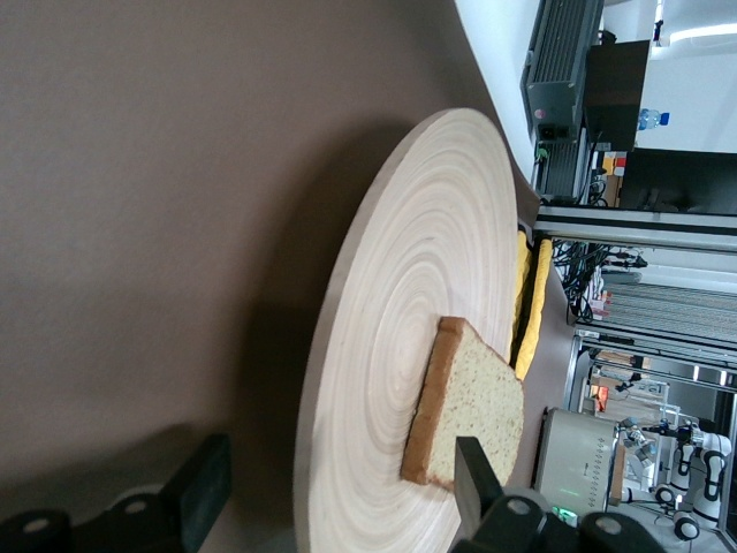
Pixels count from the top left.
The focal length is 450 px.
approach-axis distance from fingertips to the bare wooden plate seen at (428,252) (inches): 5
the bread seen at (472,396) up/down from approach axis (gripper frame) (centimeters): 4 down
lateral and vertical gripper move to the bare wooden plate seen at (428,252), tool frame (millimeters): 45 right and 70 up
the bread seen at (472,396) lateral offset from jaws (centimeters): 8 right
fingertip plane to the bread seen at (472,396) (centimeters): 16
